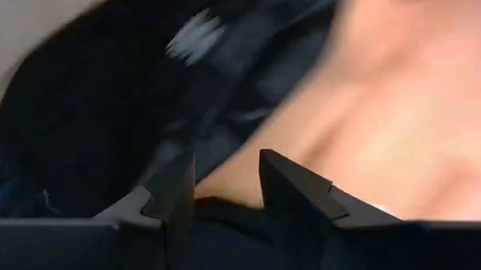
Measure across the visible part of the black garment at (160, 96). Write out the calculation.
Physical span ≈ 16.5 cm
Edges: (97, 6), (211, 169)
Span in pixels = √((211 - 97)² + (169 - 6)²) = 199 px
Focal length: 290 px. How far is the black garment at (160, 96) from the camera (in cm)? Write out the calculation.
Distance from the camera = focal length · physical span / span in pixels = 290 · 16.5 / 199 = 24.0 cm
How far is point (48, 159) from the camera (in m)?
0.21
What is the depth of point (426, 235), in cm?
3.7
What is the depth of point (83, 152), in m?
0.22
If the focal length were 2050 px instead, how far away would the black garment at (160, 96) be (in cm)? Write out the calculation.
Distance from the camera = focal length · physical span / span in pixels = 2050 · 16.5 / 199 = 170.0 cm
